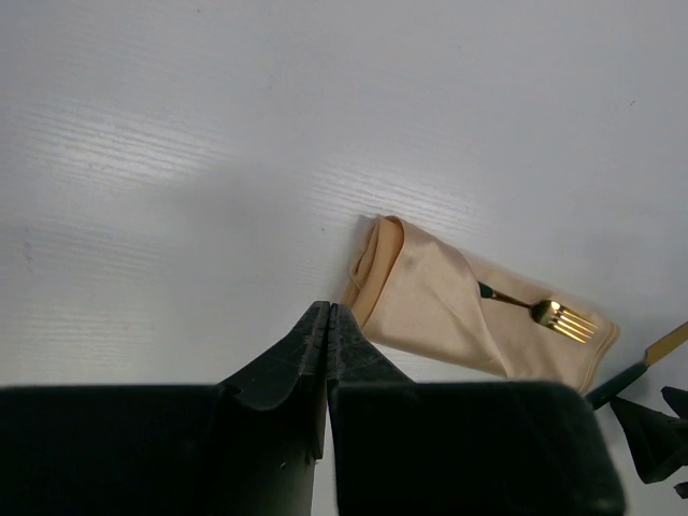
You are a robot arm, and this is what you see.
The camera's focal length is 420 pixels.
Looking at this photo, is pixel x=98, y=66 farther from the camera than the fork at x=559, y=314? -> nope
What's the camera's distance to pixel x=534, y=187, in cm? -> Close to 35.4 cm.
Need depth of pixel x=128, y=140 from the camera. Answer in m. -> Roughly 0.255 m.
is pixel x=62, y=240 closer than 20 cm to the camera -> nope
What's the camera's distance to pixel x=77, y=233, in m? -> 0.255 m.
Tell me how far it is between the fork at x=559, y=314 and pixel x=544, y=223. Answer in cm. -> That's roughly 8.0 cm.
